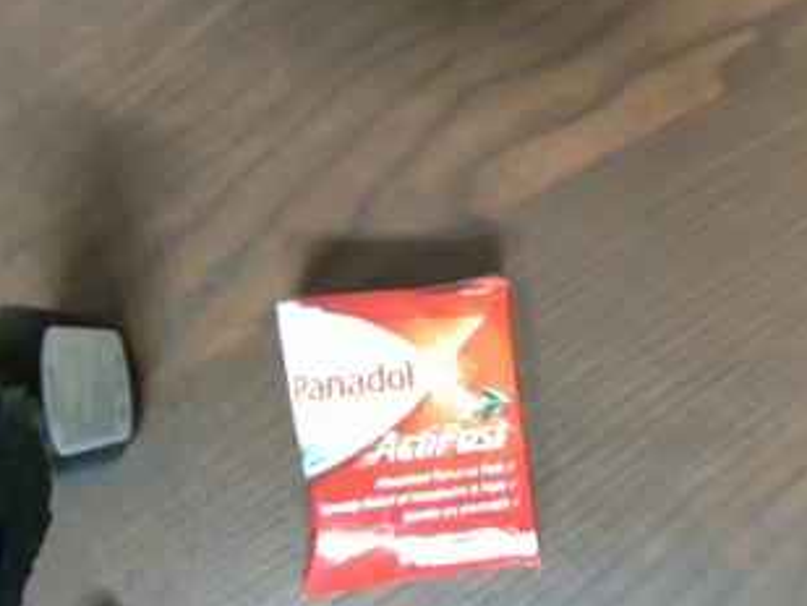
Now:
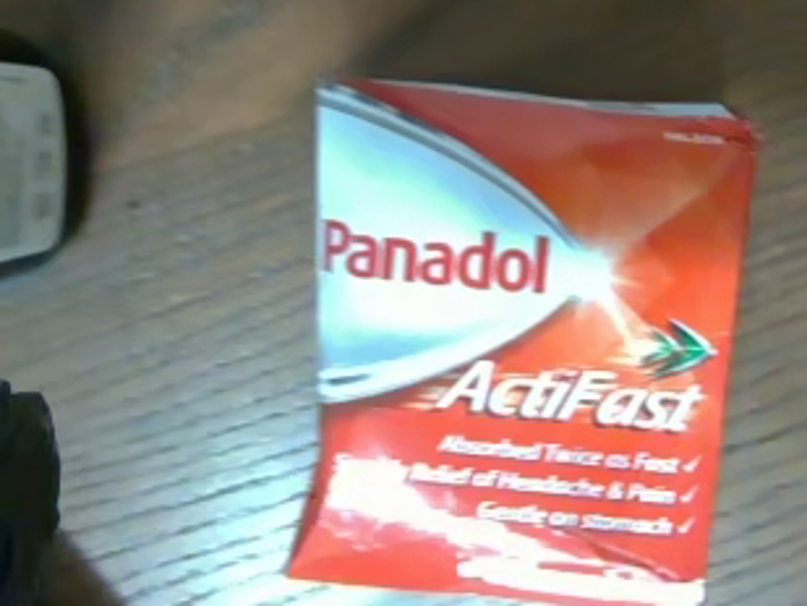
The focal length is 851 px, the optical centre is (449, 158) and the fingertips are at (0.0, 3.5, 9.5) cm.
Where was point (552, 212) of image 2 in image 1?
[411, 345]
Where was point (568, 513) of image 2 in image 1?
[451, 507]
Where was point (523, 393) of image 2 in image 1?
[414, 445]
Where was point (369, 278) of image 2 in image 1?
[321, 399]
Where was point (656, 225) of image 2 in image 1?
[465, 340]
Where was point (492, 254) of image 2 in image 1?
[384, 374]
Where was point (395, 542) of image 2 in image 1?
[361, 550]
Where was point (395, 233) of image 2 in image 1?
[331, 374]
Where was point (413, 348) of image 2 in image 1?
[350, 435]
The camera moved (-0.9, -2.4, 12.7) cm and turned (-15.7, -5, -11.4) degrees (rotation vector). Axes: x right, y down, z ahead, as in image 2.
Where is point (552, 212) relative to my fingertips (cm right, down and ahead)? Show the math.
In image 1: (411, 345)
Lens distortion: small
Corrected for the turn = (411, 345) rotated by (15.7, 5, 11.4) degrees = (473, 107)
Shift in y = 107 - 212 = -105 px
Pixels from centre = 107 - 158 = -51 px
Depth = (focal length · move down - pixels from centre · move ahead) / shift = (851 · (-2.4) - (-51) · 12.7) / (-105) = (-2042.4 - (-647.7)) / (-105) = -1394.7 / (-105) = 13.3 cm
Right of the camera = (x - centre x) · depth / focal length = (552 - 449) · 13.3 / 851 = 1.6 cm
Down from the camera = (y - centre y) · depth / focal length = (212 - 158) · 13.3 / 851 = 0.8 cm
Offset = (right, down, depth) - fingertips = (1.6, 0.8, 13.3) - (0.0, 3.5, 9.5) = (1.6, -2.7, 3.8) cm
If I closed now, would that point be between the fingertips? no
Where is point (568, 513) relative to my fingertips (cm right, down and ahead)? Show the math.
In image 1: (451, 507)
Lens distortion: small
Corrected for the turn = (451, 507) rotated by (15.7, 5, 11.4) degrees = (480, 259)
Shift in y = 259 - 513 = -254 px
Pixels from centre = 259 - 158 = 101 px
Depth = (focal length · move down - pixels from centre · move ahead) / shift = (851 · (-2.4) - 101 · 12.7) / (-254) = (-2042.4 - 1282.7) / (-254) = -3325.1 / (-254) = 13.1 cm
Right of the camera = (x - centre x) · depth / focal length = (568 - 449) · 13.1 / 851 = 1.8 cm
Down from the camera = (y - centre y) · depth / focal length = (513 - 158) · 13.1 / 851 = 5.5 cm
Offset = (right, down, depth) - fingertips = (1.8, 5.5, 13.1) - (0.0, 3.5, 9.5) = (1.8, 2.0, 3.6) cm
If I closed now, would that point be between the fingertips? no
